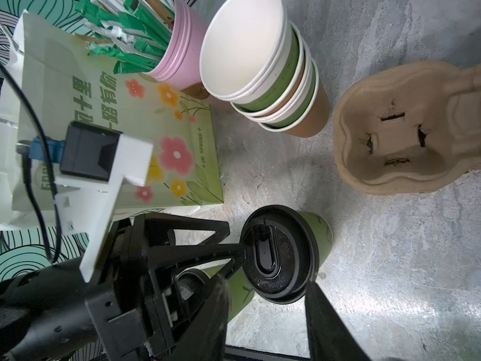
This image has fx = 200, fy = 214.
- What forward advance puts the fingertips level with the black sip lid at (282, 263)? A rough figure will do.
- 3 in.
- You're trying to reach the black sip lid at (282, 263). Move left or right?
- Right.
